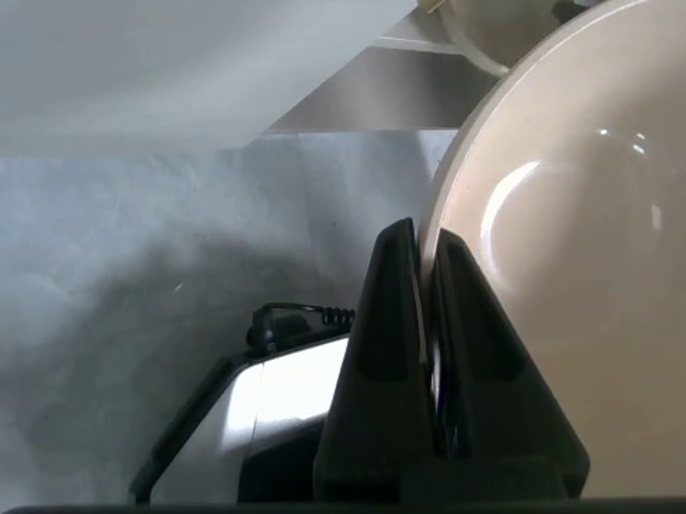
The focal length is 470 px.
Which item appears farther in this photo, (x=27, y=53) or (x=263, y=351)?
(x=263, y=351)

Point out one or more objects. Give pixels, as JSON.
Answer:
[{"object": "bowl", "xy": [643, 257]}]

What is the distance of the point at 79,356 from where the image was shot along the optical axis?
25.14 inches

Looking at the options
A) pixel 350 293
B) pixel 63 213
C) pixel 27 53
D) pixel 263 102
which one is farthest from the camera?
pixel 350 293

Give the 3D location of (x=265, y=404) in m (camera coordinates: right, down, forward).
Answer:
(-0.084, 0.160, 0.509)

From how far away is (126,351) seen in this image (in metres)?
0.663

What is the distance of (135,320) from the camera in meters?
0.669

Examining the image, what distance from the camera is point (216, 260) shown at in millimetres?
716

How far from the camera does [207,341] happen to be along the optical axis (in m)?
0.716

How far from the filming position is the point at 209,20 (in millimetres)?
231

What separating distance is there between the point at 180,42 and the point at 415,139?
2.209 feet

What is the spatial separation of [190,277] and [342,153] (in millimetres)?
321

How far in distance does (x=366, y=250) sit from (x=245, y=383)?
1.290 ft

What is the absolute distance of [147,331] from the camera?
0.675 m

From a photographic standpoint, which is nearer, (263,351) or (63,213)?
(263,351)

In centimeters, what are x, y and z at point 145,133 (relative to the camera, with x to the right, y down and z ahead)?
(-17.6, -11.0, 43.1)

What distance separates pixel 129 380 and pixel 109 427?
0.066m

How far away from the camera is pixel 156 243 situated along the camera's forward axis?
67.8cm
